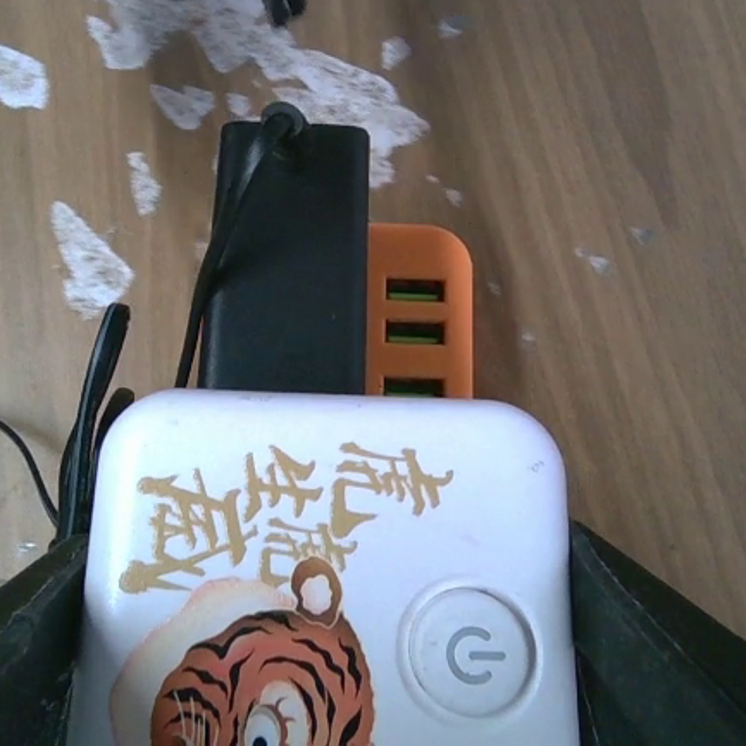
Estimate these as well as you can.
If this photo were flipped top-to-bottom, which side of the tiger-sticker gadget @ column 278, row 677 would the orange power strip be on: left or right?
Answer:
Right
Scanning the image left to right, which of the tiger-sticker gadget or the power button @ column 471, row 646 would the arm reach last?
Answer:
The power button
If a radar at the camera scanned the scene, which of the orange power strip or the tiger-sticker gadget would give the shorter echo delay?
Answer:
The tiger-sticker gadget
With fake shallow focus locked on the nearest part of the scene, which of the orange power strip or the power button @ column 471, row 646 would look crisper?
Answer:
The power button
